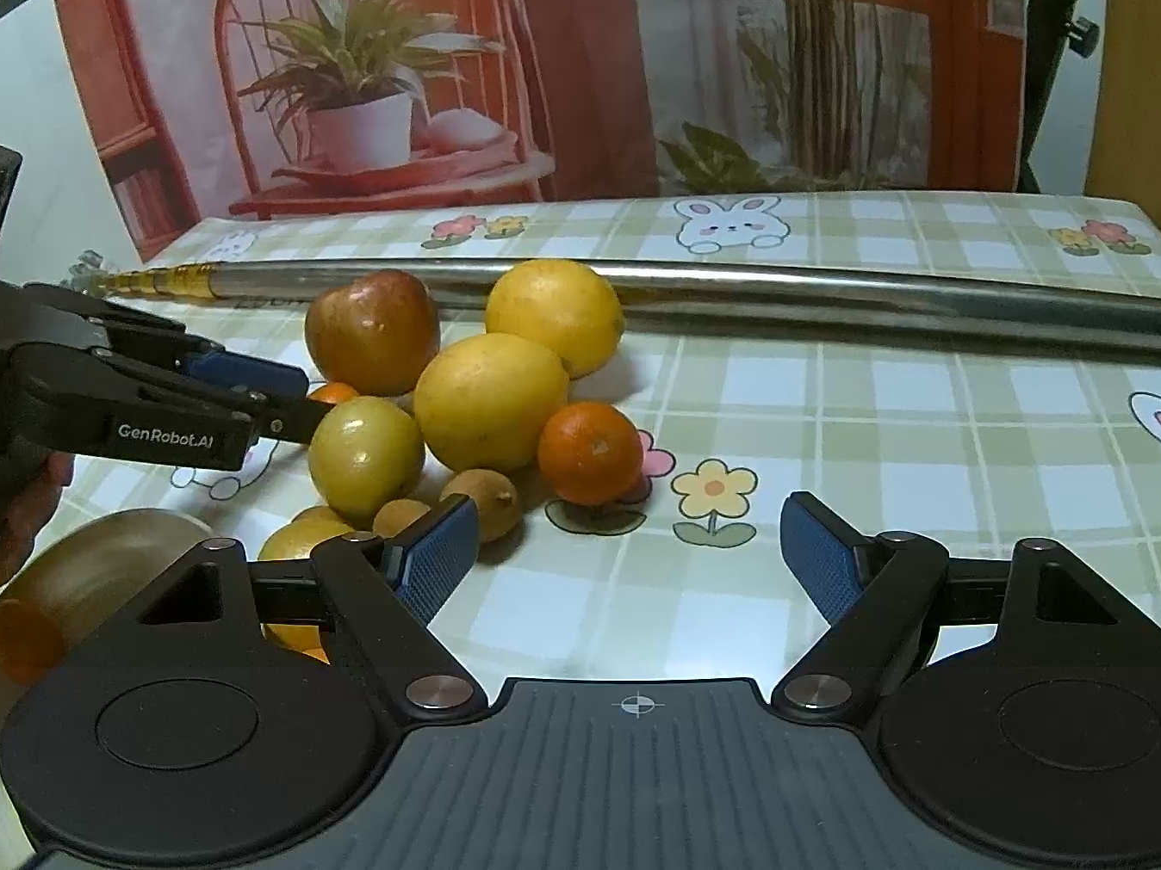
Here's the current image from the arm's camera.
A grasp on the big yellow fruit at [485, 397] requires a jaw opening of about 5.1 centimetres.
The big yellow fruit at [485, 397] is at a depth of 23.0 centimetres.
